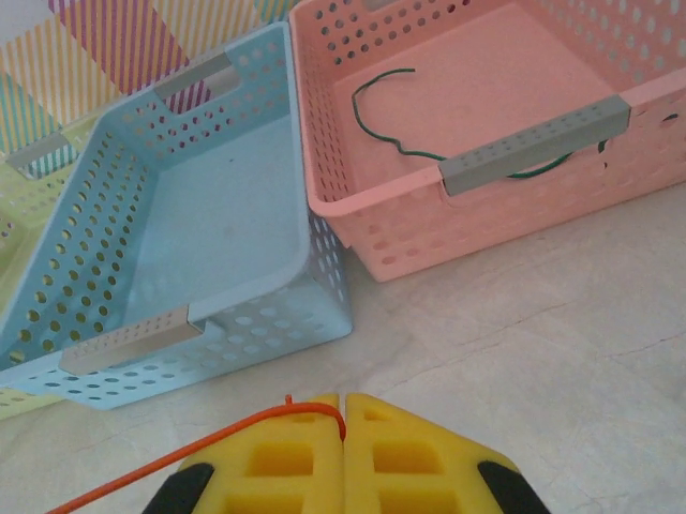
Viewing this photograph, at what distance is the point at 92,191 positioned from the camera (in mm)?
360

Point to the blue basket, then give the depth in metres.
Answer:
(267,321), 0.224 metres

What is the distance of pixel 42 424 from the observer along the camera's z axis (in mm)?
313

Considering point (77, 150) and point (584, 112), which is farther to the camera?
point (77, 150)

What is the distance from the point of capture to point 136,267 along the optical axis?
1.234 feet

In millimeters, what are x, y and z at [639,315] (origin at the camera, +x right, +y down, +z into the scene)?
(144, 27, 199)

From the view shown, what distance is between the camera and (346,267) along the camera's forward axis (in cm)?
28.7

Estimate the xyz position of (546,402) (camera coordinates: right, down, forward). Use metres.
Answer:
(0.096, 0.066, 0.193)

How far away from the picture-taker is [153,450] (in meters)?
0.260

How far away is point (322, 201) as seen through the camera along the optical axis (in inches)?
8.55

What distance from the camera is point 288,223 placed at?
32.9 centimetres

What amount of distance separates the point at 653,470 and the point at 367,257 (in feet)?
0.514

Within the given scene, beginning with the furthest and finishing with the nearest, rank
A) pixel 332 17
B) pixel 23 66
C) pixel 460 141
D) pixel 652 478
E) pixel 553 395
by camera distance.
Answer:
pixel 23 66 > pixel 332 17 > pixel 460 141 > pixel 553 395 > pixel 652 478

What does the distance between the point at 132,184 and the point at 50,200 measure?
163mm

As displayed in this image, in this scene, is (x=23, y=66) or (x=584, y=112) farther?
(x=23, y=66)

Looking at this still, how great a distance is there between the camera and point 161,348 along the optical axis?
22.7 cm

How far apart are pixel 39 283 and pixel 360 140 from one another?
10.38 inches

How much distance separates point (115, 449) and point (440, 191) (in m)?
0.260

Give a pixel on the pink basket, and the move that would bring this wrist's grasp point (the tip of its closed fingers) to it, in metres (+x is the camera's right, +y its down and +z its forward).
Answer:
(408,235), offset (0.036, -0.048, 0.133)
